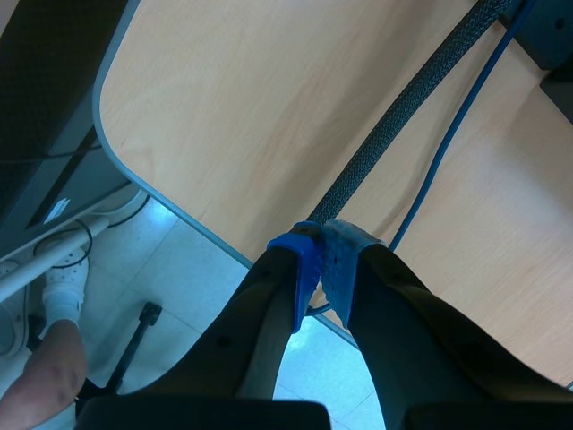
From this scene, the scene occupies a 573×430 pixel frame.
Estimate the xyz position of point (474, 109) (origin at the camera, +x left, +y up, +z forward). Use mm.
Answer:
(-129, 78, 243)

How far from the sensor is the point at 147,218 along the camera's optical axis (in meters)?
1.006

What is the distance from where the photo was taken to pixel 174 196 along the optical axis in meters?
0.261

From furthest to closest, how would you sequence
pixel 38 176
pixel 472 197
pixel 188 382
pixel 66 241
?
1. pixel 66 241
2. pixel 38 176
3. pixel 472 197
4. pixel 188 382

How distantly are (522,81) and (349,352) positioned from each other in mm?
1064

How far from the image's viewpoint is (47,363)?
78.8 centimetres

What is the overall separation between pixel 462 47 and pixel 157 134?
20.1 centimetres

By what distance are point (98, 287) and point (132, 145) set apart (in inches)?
39.04

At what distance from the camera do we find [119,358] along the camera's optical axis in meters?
1.173

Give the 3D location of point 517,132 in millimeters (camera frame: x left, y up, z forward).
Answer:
(-163, 64, 248)

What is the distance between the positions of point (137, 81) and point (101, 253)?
37.18 inches

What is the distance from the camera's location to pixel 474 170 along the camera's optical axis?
0.845ft

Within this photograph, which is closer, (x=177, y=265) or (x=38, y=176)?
(x=38, y=176)

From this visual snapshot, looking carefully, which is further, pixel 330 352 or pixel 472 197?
pixel 330 352

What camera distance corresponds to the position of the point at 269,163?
0.254 metres

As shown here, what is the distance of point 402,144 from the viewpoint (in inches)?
9.89

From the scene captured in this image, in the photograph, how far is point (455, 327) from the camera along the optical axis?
0.230ft

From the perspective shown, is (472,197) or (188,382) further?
(472,197)

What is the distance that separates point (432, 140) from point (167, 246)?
3.013 ft

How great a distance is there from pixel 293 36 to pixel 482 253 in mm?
217

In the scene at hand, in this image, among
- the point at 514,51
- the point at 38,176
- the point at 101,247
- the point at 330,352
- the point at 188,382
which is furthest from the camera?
the point at 330,352

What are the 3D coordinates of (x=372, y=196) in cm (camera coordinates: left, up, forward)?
(-6.3, 1.9, 26.4)

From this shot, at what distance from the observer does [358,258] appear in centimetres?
10.2
